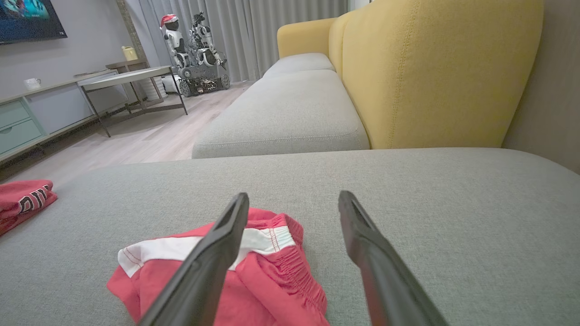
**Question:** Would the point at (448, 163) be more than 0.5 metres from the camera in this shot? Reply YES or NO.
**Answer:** NO.

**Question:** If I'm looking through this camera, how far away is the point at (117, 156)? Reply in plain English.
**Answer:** The camera sees the point at (117, 156) at a depth of 1.59 metres.

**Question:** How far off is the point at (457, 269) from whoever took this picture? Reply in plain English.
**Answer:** The camera is separated from the point at (457, 269) by 0.22 metres.

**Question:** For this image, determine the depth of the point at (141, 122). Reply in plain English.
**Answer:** The point at (141, 122) lies at roughly 2.32 metres from the camera.

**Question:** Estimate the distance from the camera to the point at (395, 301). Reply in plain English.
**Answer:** From the viewpoint of this photo, the point at (395, 301) is 0.06 metres away.

